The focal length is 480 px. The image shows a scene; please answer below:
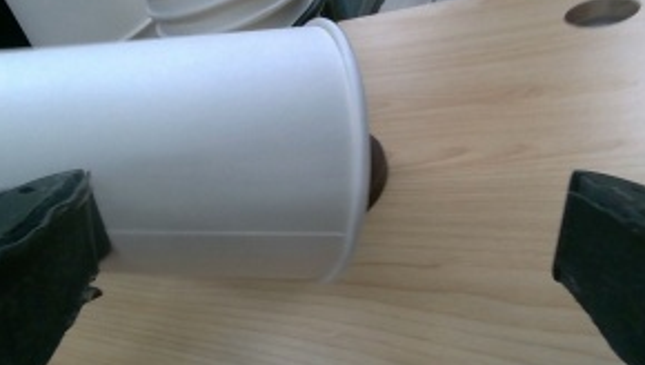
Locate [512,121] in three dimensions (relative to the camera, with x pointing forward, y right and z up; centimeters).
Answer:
(32.7, 12.4, 4.1)

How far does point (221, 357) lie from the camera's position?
260 mm

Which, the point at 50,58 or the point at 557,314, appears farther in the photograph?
the point at 557,314

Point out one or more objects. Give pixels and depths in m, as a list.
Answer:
- cup (145,165): 0.112 m

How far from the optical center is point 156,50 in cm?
12.2

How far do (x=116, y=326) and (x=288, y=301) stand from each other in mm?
119

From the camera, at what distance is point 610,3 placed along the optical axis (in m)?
0.396

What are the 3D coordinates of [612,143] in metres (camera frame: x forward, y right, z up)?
(0.284, 0.163, 0.022)

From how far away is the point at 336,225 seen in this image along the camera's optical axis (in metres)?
0.123

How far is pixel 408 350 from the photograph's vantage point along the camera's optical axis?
0.754 ft

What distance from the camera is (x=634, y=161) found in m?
0.270

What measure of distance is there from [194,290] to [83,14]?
7.08 inches

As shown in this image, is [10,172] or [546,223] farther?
[546,223]

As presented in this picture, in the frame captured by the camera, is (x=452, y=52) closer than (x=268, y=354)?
No

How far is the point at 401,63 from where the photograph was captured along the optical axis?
437 mm

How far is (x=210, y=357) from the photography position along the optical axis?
0.262 m

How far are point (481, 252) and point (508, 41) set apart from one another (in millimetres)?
224

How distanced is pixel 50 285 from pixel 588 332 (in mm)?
212
